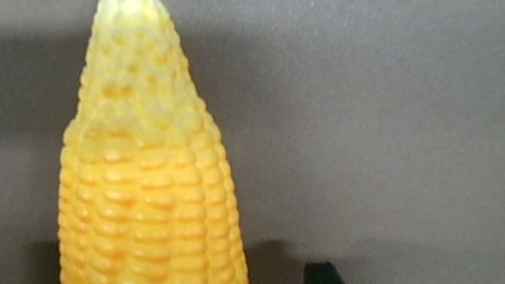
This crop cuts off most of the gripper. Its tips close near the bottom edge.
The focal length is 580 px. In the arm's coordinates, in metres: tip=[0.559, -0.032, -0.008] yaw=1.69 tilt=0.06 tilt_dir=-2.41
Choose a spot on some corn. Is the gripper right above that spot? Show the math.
Corn: at (151, 223)
Where the gripper would land: (136, 274)
Offset right in the picture ≈ 0.007 m
Offset up in the picture ≈ 0.028 m
Picture right, in the arm's axes = (cos(yaw), sin(yaw)) = (cos(1.69), sin(1.69)) = (-0.119, 0.993)
Picture up, in the arm's axes = (-sin(yaw), cos(yaw)) = (-0.993, -0.119)
Move = offset right · picture right + offset up · picture up = 0.007 · (-0.119, 0.993) + 0.028 · (-0.993, -0.119) = (-0.029, 0.004) m
New position = tip + move = (0.559, -0.032) + (-0.029, 0.004) = (0.530, -0.028) m
Length of the move = √((-0.029)² + 0.004²) = 0.029 m
Lined up (within 0.02 m)? 0.029 ≥ 0.02, so no
